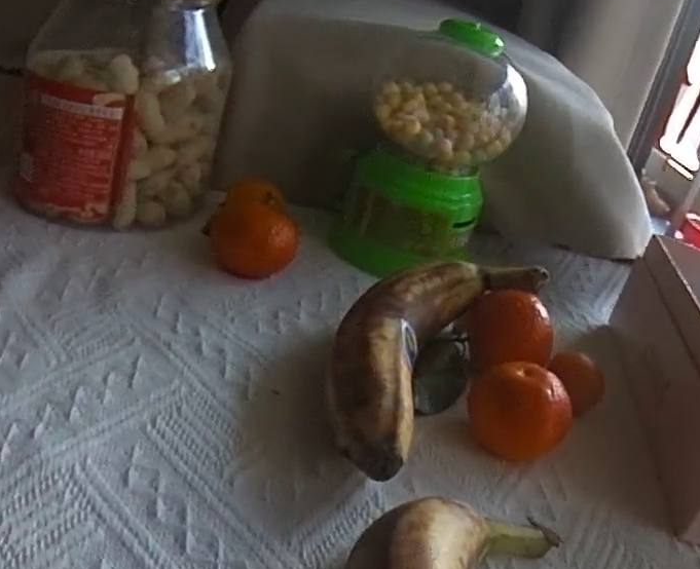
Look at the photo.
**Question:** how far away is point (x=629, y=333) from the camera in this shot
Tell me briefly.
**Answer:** The scene depth at point (x=629, y=333) is 0.417m.

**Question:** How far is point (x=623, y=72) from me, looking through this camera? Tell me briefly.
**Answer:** The camera's distance to point (x=623, y=72) comes out to 0.640m.

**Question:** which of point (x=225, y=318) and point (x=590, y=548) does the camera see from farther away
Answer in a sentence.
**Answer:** As for point (x=225, y=318) and point (x=590, y=548), the farther away is point (x=225, y=318).

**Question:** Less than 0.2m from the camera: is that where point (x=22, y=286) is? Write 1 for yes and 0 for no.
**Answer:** 0

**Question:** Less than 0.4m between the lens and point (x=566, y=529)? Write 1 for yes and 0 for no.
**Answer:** 1

